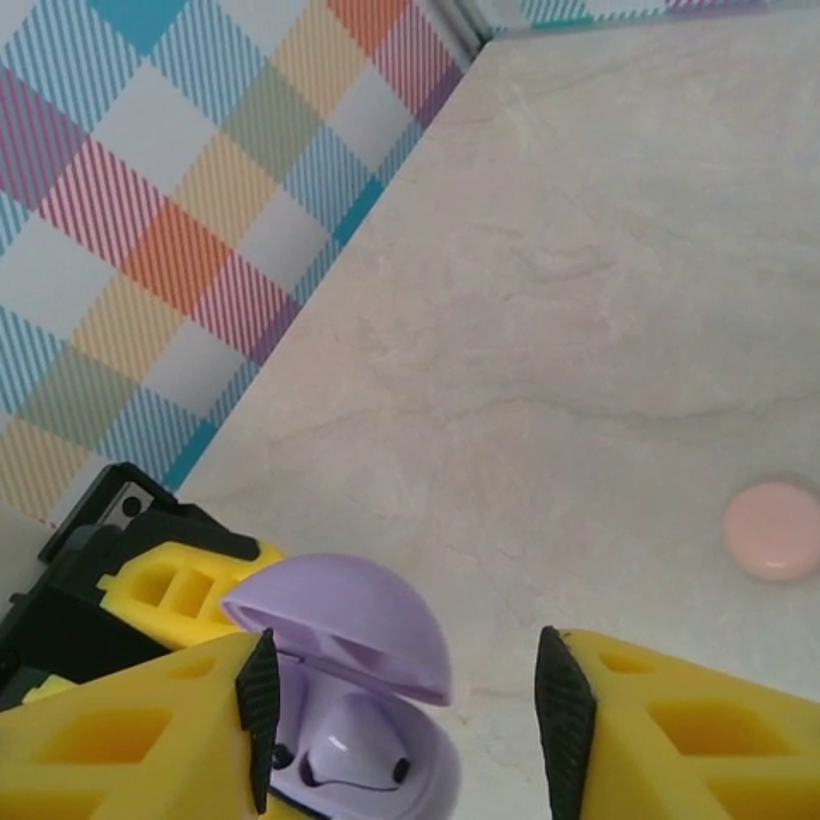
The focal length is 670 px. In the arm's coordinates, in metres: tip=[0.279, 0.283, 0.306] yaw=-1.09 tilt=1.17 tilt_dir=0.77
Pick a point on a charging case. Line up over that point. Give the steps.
Charging case: pixel (359, 755)
Going straight down, the gripper lands at: (792, 818)
Offset right in the picture ≈ -0.017 m
Offset up in the picture ≈ -0.008 m (as if seen from straight overhead; perspective puts the point's pixel above the landing spot)
Picture right, in the arm's axes = (cos(yaw), sin(yaw)) = (cos(-1.09), sin(-1.09)) = (0.462, -0.887)
Picture up, in the arm's axes = (-sin(yaw), cos(yaw)) = (0.887, 0.462)
Move = offset right · picture right + offset up · picture up = -0.017 · (0.462, -0.887) + (-0.008) · (0.887, 0.462) = (-0.015, 0.011) m
Target = tip + move = (0.279, 0.283) + (-0.015, 0.011) = (0.264, 0.294) m
Distance to move = √((-0.015)² + 0.011²) = 0.019 m
Lined up already (within 0.02 m)? 0.019 < 0.02, so yes
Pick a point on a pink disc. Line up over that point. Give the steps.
Pink disc: pixel (776, 525)
Going straight down, the gripper lands at: (792, 818)
Offset right in the picture ≈ 0.035 m (as if seen from straight overhead; perspective puts the point's pixel left of the landing spot)
Offset up in the picture ≈ 0.122 m
Picture right, in the arm's axes = (cos(yaw), sin(yaw)) = (cos(-1.09), sin(-1.09)) = (0.462, -0.887)
Picture up, in the arm's axes = (-sin(yaw), cos(yaw)) = (0.887, 0.462)
Move = offset right · picture right + offset up · picture up = 0.035 · (0.462, -0.887) + 0.122 · (0.887, 0.462) = (0.124, 0.025) m
Target = tip + move = (0.279, 0.283) + (0.124, 0.025) = (0.403, 0.308) m
Distance to move = √(0.124² + 0.025²) = 0.126 m
Lined up already (within 0.02 m)? 0.126 ≥ 0.02, so no
